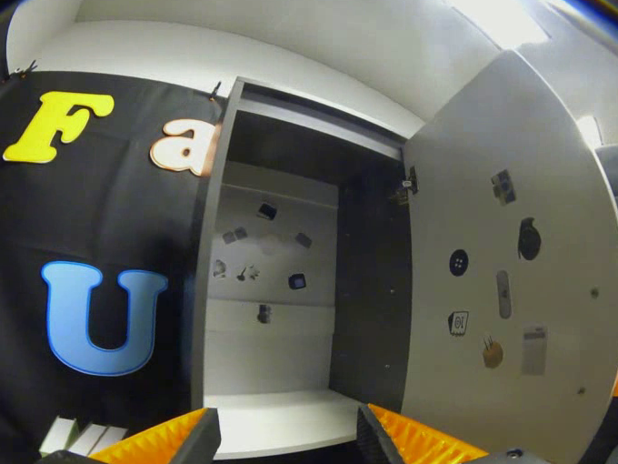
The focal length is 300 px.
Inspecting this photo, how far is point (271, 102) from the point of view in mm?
478

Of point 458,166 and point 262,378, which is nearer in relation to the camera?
point 458,166

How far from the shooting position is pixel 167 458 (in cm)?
6.8

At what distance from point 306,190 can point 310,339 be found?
0.449 metres

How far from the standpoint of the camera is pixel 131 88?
28.38 inches

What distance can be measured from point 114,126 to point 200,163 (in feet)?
1.015

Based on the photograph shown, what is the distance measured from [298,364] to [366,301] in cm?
24.2

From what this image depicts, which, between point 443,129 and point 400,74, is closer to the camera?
point 443,129

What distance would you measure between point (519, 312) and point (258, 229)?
22.88 inches

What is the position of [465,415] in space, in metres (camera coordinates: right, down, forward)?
(0.244, 0.291, 0.302)

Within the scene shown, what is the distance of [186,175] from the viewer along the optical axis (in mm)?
778

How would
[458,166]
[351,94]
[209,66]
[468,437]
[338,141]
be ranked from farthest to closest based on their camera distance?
[351,94] → [209,66] → [338,141] → [458,166] → [468,437]

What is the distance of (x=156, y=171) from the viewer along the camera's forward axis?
728mm

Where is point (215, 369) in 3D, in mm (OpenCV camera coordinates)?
(-203, 338, 544)

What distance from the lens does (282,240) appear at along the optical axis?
720mm

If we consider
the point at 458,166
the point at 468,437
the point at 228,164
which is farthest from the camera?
the point at 228,164

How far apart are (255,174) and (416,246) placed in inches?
17.89

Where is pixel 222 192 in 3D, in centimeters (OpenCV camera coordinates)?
(-20.9, -11.4, 68.6)

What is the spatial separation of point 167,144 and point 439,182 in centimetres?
73.1

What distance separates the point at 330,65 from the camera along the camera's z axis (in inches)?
54.96

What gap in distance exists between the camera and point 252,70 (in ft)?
3.483

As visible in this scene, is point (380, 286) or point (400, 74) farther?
point (400, 74)

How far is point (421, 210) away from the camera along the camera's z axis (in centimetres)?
52.1
